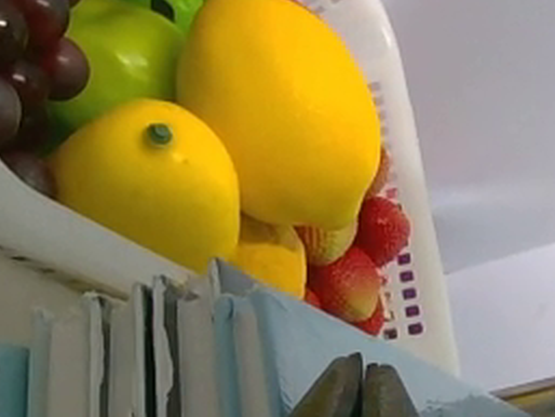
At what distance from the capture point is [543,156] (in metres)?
0.672

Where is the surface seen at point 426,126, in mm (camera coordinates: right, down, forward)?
(113, -61, 632)

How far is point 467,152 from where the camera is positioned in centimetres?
66.7

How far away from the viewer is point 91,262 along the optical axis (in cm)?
20.4

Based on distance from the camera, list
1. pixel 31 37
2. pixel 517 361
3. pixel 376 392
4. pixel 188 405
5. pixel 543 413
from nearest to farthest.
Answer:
pixel 376 392
pixel 188 405
pixel 31 37
pixel 543 413
pixel 517 361

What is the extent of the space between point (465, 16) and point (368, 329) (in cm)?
22.1

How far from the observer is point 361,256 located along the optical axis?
0.399 meters

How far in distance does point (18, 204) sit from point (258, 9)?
0.135m

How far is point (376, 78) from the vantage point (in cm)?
51.6

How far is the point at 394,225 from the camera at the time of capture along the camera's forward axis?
0.412 meters

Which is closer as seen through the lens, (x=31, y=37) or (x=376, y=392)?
(x=376, y=392)

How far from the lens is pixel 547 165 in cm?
68.6

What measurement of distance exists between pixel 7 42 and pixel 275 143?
0.280 ft

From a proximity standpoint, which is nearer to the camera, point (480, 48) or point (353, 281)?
point (353, 281)

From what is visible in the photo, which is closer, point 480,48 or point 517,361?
point 480,48

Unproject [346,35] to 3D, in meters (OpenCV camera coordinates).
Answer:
(0.042, -0.100, 0.500)

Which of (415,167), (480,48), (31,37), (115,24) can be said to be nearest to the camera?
(31,37)

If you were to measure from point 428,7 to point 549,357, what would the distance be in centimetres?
40.2

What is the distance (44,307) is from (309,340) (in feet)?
0.321

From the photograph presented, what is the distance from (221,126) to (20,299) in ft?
0.290

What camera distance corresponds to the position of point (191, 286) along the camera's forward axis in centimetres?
18.0

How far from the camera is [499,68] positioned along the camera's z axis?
1.870 ft

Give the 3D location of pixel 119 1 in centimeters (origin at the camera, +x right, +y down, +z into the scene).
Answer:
(-5.7, -7.6, 32.9)
